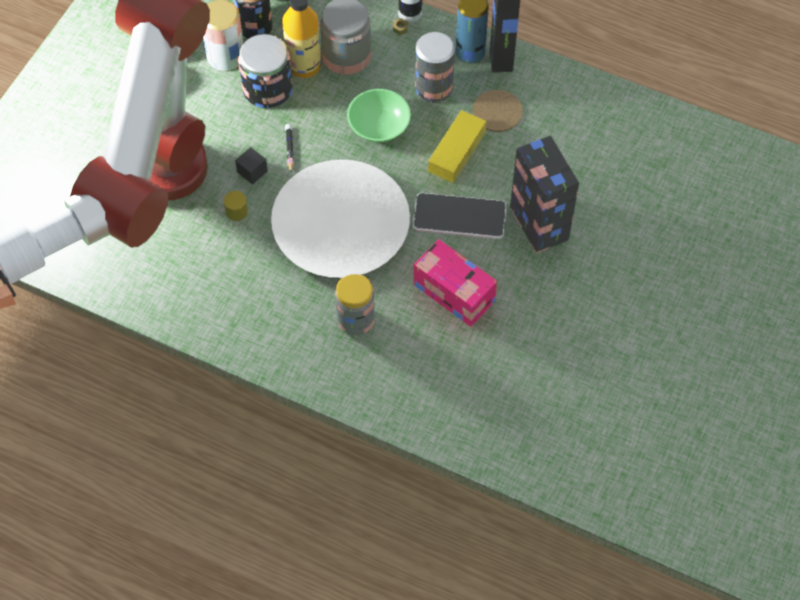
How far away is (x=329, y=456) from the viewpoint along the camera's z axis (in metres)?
3.133

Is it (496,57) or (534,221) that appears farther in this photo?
(496,57)

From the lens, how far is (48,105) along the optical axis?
2802 millimetres

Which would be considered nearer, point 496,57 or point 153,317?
point 153,317

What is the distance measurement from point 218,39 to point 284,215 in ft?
1.114

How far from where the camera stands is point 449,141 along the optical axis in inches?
107.30

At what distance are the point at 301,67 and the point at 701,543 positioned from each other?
1.070 meters

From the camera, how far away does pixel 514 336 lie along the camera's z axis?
2.582 m

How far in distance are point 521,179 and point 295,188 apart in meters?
0.390

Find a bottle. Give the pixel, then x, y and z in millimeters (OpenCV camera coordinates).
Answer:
(302,39), at (-167, -445, 2737)

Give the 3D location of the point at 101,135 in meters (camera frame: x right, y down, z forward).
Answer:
(-0.516, -0.285, 2.771)

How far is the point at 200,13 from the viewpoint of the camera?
95.82 inches

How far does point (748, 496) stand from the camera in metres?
2.449

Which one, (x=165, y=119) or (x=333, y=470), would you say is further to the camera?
(x=333, y=470)

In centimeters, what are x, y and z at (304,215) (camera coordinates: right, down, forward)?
(-16.0, -14.2, 268.8)

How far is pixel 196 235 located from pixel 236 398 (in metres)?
0.603

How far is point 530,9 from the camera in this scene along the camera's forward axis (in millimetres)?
3675

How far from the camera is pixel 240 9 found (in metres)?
2.802
